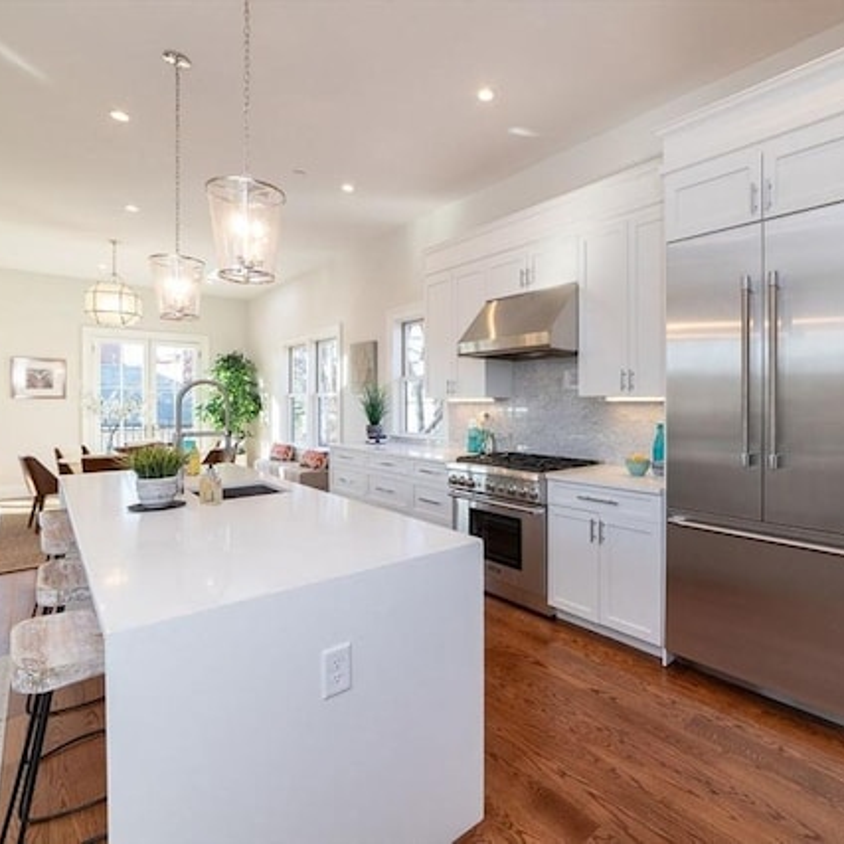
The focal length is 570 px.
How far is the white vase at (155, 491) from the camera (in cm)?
229.1
